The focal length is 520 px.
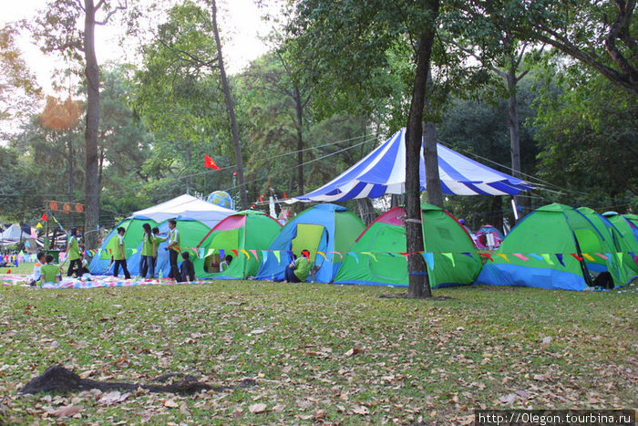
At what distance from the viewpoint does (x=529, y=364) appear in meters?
5.61

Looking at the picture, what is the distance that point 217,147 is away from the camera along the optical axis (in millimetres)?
24703

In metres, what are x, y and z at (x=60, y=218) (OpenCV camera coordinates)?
(-22.39, 0.47, 45.19)

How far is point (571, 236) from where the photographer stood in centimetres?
1273

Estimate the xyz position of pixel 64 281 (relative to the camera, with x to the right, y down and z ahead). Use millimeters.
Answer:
(-6629, 1779, 13570)

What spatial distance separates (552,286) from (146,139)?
39926 mm

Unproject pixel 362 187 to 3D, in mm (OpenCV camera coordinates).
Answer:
(1553, -915, 18703)

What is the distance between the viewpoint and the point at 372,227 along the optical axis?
45.7 feet

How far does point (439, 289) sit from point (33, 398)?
9.83m

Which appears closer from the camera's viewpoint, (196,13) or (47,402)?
(47,402)

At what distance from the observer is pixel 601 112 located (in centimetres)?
1659

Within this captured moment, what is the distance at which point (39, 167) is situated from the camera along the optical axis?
136 ft

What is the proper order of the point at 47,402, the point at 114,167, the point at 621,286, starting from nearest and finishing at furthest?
the point at 47,402 < the point at 621,286 < the point at 114,167

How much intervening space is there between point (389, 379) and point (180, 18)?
19207mm

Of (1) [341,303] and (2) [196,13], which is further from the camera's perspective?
(2) [196,13]

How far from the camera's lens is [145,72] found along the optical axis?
2106 centimetres

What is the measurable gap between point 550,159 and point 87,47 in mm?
21198

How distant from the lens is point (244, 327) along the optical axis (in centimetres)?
719

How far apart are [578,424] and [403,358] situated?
2.11m

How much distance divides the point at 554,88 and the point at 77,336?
3403cm

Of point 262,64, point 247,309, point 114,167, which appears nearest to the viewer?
point 247,309

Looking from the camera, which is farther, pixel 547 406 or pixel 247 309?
pixel 247 309

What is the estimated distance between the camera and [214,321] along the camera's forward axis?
24.8 feet
